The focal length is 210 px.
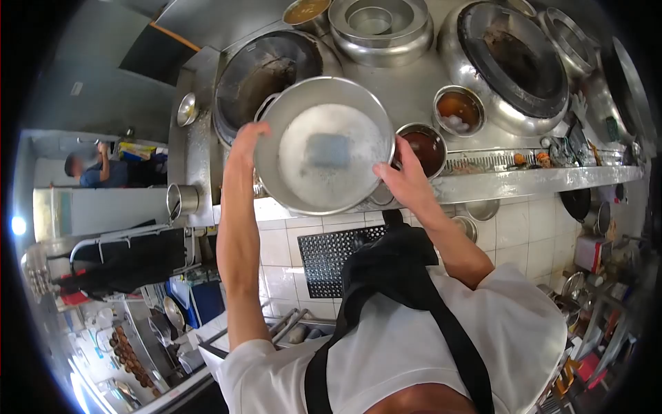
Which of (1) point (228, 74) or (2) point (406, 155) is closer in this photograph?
(2) point (406, 155)

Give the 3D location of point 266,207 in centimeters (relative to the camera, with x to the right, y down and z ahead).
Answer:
(-26.4, 1.2, 72.9)

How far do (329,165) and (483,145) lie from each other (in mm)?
517

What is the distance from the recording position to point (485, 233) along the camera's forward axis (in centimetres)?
121.2

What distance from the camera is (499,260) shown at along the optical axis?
3.947ft

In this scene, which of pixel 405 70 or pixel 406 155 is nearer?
pixel 406 155

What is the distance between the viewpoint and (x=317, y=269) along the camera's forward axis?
154.6 cm

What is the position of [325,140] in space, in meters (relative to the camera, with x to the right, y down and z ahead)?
(-0.035, -0.143, 0.463)

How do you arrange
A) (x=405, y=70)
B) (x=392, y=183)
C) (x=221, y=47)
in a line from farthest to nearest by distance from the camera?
(x=221, y=47)
(x=405, y=70)
(x=392, y=183)

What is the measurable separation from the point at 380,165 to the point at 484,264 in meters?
0.261

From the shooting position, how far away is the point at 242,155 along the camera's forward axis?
1.150 ft

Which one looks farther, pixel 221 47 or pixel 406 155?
pixel 221 47

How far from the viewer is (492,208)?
3.352 ft

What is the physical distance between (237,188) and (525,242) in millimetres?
1695

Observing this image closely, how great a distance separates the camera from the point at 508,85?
399 millimetres

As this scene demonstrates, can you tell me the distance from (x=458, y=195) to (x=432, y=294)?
1.245ft

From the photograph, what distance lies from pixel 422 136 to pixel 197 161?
955 mm

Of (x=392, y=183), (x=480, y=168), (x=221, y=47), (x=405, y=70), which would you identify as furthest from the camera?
(x=221, y=47)

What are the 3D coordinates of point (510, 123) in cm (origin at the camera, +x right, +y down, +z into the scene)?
(54.0, -25.6, 48.0)

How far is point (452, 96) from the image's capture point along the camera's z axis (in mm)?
541

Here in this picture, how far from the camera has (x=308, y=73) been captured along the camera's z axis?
0.572m

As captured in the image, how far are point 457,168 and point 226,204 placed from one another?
631 mm

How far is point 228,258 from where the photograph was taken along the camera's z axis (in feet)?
1.071
